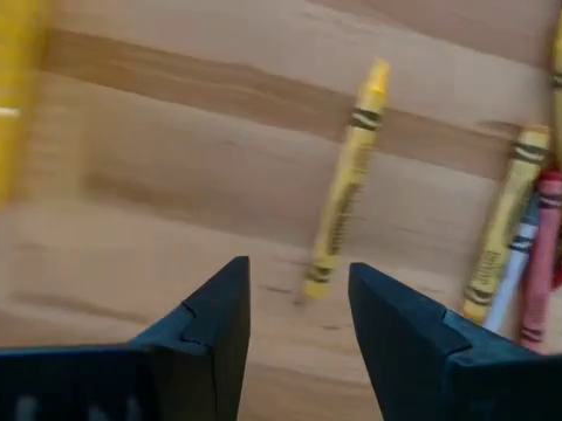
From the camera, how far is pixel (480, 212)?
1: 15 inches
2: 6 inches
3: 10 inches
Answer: 2
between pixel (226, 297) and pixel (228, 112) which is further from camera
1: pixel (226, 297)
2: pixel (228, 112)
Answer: 2
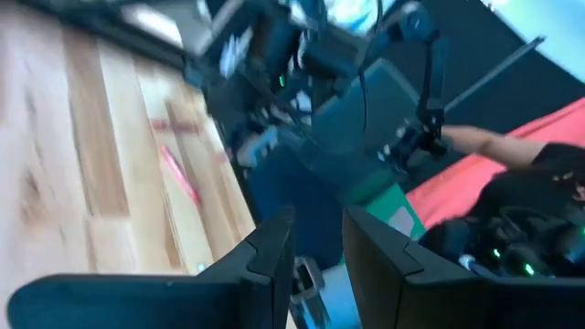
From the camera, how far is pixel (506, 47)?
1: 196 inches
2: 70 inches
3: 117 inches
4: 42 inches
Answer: 2
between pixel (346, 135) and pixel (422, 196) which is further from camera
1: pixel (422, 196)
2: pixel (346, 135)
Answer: 1
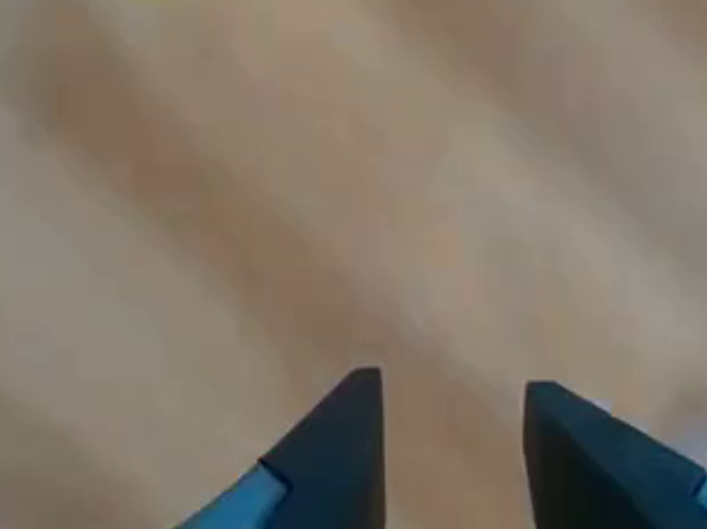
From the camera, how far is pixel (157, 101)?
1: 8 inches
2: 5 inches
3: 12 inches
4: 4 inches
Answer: 1
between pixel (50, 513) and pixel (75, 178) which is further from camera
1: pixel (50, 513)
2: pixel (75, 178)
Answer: 1
